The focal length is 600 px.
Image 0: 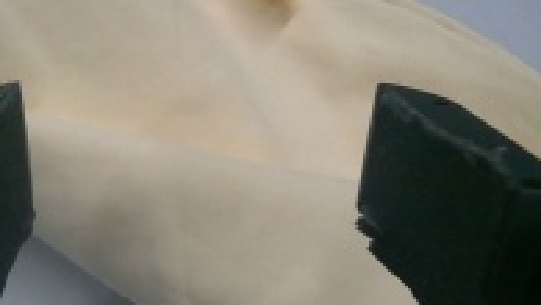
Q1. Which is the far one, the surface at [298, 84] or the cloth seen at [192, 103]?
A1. The farther one is the surface at [298, 84].

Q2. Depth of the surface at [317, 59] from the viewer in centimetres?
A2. It's 22.5 centimetres away.

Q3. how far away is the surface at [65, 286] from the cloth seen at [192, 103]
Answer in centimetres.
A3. Approximately 6.8 centimetres.

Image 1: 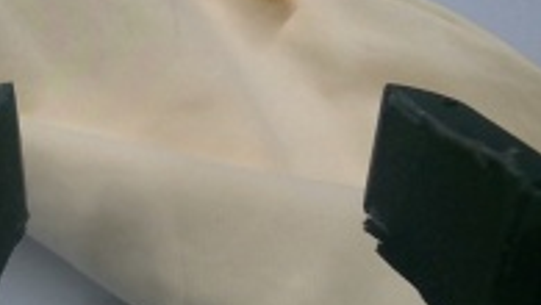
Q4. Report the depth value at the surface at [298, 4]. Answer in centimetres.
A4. About 23.2 centimetres from the camera.

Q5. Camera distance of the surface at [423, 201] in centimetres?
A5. Close to 10.2 centimetres.

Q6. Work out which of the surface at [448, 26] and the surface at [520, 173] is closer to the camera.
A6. The surface at [520, 173] is in front.

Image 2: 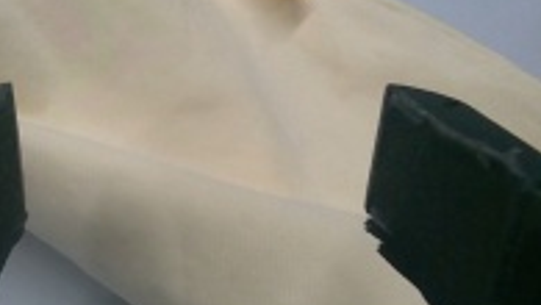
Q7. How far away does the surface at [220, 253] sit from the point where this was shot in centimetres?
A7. The surface at [220, 253] sits about 15.2 centimetres away.

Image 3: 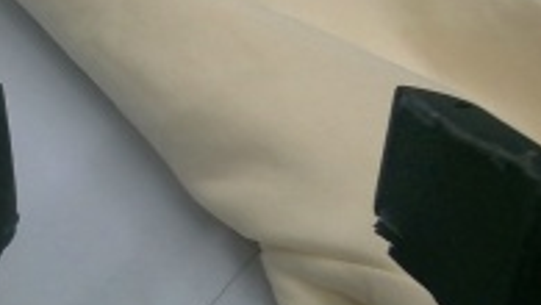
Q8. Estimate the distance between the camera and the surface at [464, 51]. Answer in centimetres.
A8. Maybe 22.7 centimetres.

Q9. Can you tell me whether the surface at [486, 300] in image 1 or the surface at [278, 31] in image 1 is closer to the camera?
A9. The surface at [486, 300] in image 1 is closest.

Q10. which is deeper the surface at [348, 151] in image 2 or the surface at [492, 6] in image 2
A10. That would be the surface at [492, 6] in image 2.

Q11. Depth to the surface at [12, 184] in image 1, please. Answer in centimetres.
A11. Estimated at 9.9 centimetres.

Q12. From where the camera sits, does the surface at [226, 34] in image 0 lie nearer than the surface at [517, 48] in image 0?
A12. Yes.

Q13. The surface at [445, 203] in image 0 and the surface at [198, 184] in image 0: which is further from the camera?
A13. The surface at [198, 184] in image 0 is further.

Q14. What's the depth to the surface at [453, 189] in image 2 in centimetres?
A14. Roughly 9.6 centimetres.

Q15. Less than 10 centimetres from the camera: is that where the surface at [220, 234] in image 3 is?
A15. No.

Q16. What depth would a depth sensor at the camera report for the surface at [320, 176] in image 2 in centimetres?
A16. It's 19.7 centimetres away.

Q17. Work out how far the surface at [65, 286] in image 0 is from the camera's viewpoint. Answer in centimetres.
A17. About 16.0 centimetres from the camera.

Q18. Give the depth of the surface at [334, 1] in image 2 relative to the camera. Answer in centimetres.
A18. Approximately 24.9 centimetres.

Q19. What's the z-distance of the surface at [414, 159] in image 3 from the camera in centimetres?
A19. Somewhere near 10.4 centimetres.

